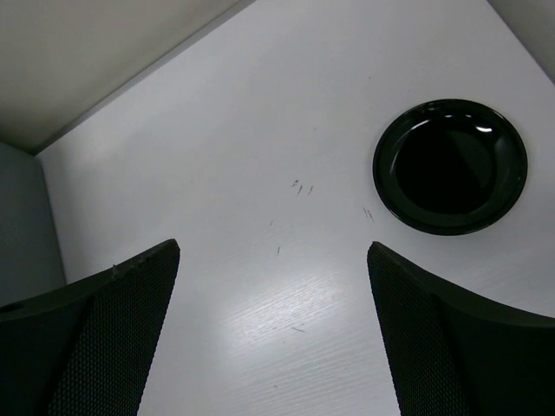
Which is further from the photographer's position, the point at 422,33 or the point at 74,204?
the point at 74,204

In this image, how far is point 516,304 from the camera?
0.332 m

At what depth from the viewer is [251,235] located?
44.1cm

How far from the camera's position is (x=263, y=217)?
44.0 centimetres

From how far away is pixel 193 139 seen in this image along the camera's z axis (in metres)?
0.498

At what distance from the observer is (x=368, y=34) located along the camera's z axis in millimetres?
435

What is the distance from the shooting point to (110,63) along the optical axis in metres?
0.537

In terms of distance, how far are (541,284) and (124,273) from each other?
14.89 inches

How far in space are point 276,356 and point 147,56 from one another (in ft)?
1.632

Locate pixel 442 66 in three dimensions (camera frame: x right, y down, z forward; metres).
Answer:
(0.185, -0.164, 0.397)

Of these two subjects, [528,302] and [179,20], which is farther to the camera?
[179,20]

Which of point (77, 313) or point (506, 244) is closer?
point (77, 313)

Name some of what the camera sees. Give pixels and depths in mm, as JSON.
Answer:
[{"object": "black dish", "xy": [449, 166], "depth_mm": 366}]

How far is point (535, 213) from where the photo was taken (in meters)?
0.340

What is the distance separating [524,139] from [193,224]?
408mm

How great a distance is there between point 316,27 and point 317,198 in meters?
0.240

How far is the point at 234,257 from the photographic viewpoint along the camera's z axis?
17.45 inches

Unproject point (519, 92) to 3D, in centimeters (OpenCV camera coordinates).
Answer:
(25.4, -12.3, 36.4)
